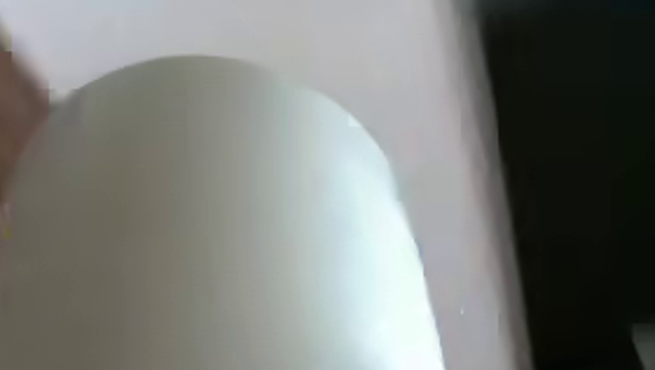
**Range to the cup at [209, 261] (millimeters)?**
It's roughly 80 millimeters from the lens.

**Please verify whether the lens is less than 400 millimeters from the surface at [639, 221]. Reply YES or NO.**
NO

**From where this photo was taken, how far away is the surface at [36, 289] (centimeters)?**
The camera is 7.8 centimeters from the surface at [36, 289].

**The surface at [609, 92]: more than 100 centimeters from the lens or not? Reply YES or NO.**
NO

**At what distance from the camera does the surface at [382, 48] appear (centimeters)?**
67.3 centimeters.

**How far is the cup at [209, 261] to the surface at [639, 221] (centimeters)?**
Best guess: 88.7 centimeters.

